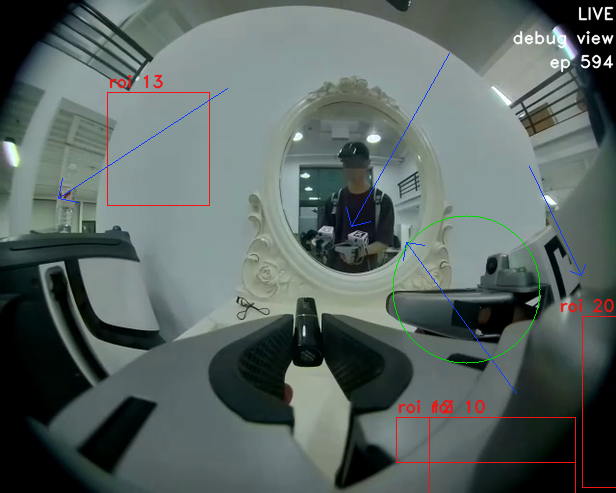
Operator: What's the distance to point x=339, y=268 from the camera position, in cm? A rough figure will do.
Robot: 43
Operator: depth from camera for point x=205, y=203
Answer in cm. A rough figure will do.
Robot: 45
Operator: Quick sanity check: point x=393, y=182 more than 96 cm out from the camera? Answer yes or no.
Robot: No.
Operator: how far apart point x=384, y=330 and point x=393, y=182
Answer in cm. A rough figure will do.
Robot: 48
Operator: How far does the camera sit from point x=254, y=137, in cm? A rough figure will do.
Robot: 41
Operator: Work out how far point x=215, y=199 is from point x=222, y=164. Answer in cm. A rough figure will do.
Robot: 13
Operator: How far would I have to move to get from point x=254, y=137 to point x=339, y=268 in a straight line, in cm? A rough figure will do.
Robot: 50
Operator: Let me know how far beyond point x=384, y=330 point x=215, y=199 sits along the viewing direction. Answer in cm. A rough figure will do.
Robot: 38
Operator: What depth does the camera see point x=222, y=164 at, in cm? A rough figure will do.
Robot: 43
